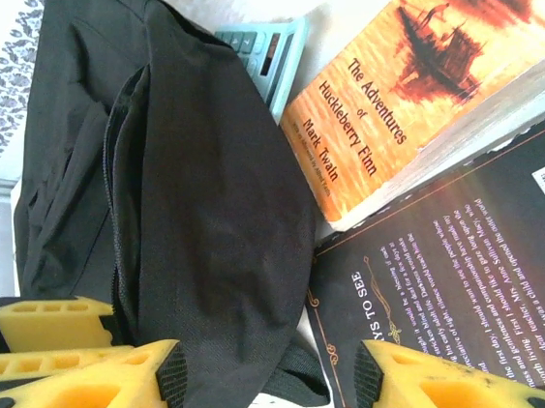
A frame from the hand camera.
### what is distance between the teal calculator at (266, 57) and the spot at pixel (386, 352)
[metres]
I'd say 0.267 m.

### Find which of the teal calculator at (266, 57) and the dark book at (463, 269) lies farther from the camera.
The teal calculator sits farther back.

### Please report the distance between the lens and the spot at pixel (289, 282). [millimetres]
It's about 231 mm away.

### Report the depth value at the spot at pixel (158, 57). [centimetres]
Roughly 20.9 cm from the viewpoint.

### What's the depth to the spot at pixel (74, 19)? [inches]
Approximately 14.3 in.

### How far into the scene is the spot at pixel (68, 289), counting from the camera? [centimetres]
31.6 cm, roughly.

